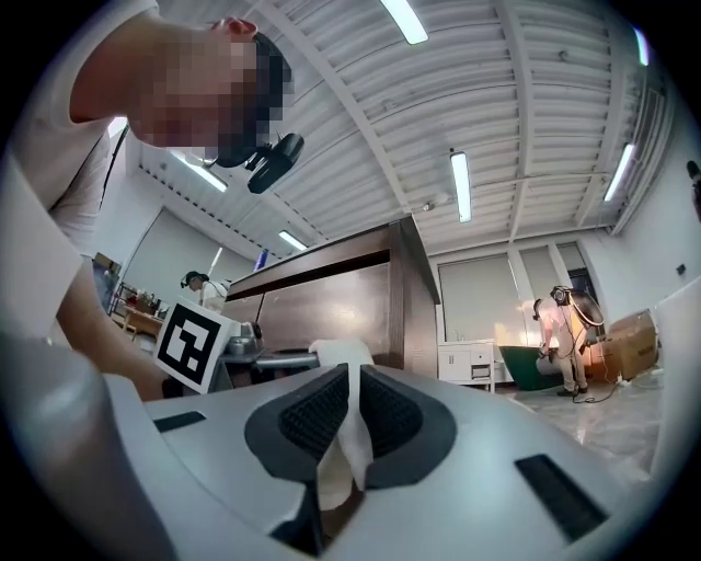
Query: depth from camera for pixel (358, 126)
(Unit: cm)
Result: 150.8cm.
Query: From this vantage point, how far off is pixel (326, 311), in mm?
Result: 286mm.
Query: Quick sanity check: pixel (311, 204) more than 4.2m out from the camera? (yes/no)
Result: No.
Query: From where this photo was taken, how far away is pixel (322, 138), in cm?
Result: 178.7cm.
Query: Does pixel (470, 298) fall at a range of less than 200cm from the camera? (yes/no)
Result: No.
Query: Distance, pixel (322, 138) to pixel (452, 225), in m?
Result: 2.801m.
